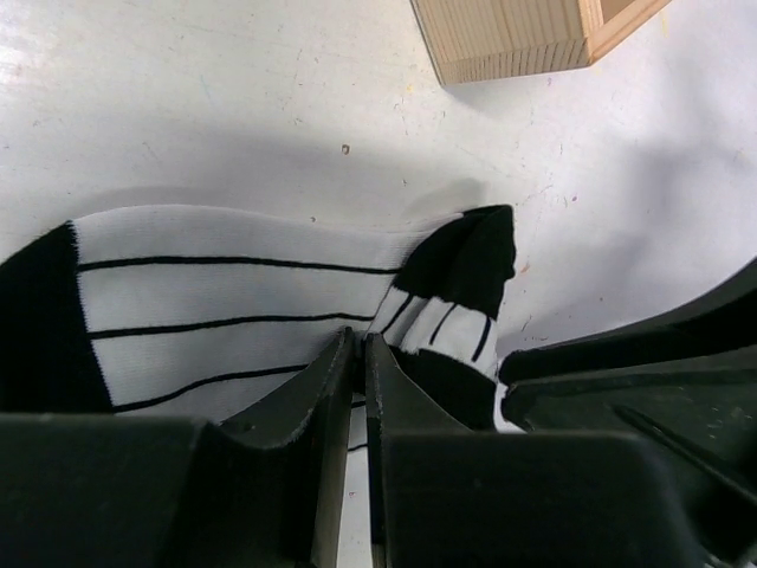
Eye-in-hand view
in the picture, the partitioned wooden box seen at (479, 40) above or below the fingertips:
above
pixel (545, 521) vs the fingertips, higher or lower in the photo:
lower
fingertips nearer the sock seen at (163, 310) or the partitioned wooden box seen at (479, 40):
the sock
